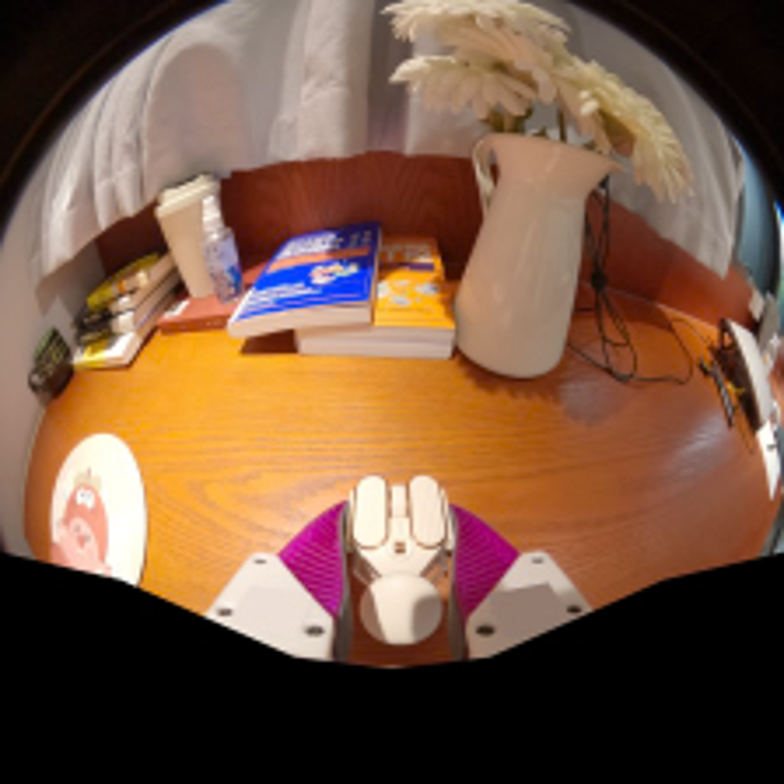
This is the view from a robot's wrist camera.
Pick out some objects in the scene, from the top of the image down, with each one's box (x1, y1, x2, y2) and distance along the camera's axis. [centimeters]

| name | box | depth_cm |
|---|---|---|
| white pitcher vase | [455, 133, 620, 378] | 22.9 |
| white paper cup | [154, 175, 220, 298] | 23.5 |
| clear spray bottle | [203, 196, 242, 301] | 26.6 |
| blue book | [228, 220, 382, 340] | 28.8 |
| orange book | [298, 234, 455, 357] | 27.8 |
| red book | [158, 266, 262, 336] | 32.0 |

